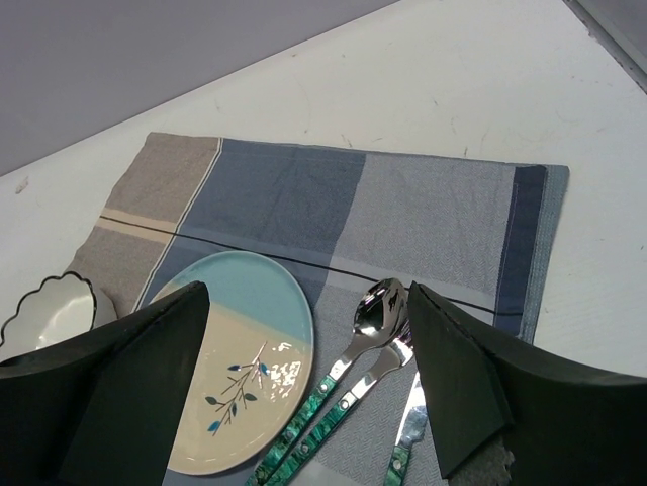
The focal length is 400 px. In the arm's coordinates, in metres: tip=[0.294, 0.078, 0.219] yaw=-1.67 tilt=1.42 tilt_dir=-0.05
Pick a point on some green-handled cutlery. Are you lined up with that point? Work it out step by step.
Green-handled cutlery: pixel (396, 354)
Going straight down, the gripper lands at: (405, 389)
Gap right in the picture ≈ -0.004 m
Gap up in the picture ≈ 0.028 m
Picture right, in the arm's axes = (cos(yaw), sin(yaw)) = (cos(-1.67), sin(-1.67)) = (-0.099, -0.995)
Picture up, in the arm's axes = (-sin(yaw), cos(yaw)) = (0.995, -0.099)
Move = gap right × picture right + gap up × picture up = -0.004 × (-0.099, -0.995) + 0.028 × (0.995, -0.099) = (0.028, 0.001) m
Goal = tip + move = (0.294, 0.078) + (0.028, 0.001) = (0.322, 0.079) m
Distance to move = √(0.028² + 0.001²) = 0.028 m
Lined up (within 0.02 m)? 0.028 ≥ 0.02, so no
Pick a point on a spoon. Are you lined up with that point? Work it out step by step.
Spoon: pixel (380, 314)
Going straight down, the gripper lands at: (405, 389)
Gap right in the picture ≈ -0.011 m
Gap up in the picture ≈ 0.057 m
Picture right, in the arm's axes = (cos(yaw), sin(yaw)) = (cos(-1.67), sin(-1.67)) = (-0.099, -0.995)
Picture up, in the arm's axes = (-sin(yaw), cos(yaw)) = (0.995, -0.099)
Move = gap right × picture right + gap up × picture up = -0.011 × (-0.099, -0.995) + 0.057 × (0.995, -0.099) = (0.058, 0.005) m
Goal = tip + move = (0.294, 0.078) + (0.058, 0.005) = (0.352, 0.083) m
Distance to move = √(0.058² + 0.005²) = 0.058 m
Lined up (within 0.02 m)? 0.058 ≥ 0.02, so no
